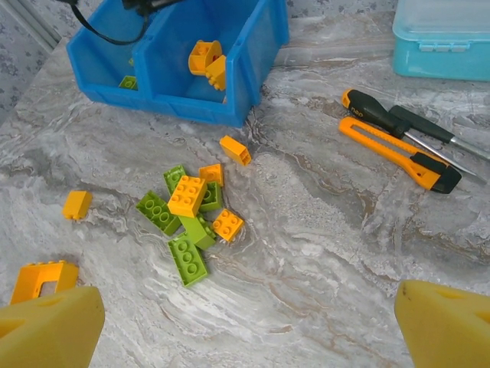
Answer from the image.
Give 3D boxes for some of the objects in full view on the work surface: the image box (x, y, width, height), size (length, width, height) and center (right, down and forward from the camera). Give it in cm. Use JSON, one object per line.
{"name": "orange utility knife", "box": [339, 117, 123, 77], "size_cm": [14.9, 3.8, 1.7], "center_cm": [18.2, -3.9, 36.3]}

